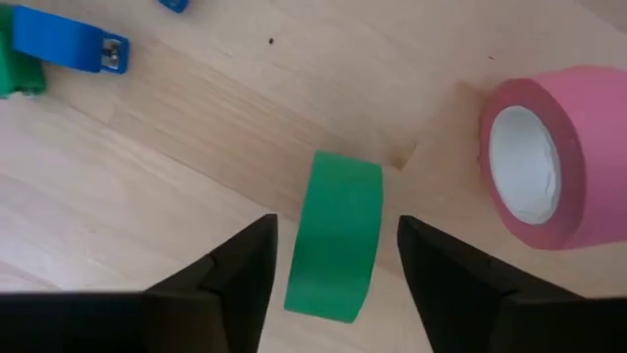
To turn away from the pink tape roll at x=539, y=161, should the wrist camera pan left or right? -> Left
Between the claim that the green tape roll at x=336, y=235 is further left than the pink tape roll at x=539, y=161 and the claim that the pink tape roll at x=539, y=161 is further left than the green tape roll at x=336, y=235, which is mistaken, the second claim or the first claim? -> The second claim
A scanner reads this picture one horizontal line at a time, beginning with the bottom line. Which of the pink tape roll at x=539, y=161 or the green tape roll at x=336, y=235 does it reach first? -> The green tape roll
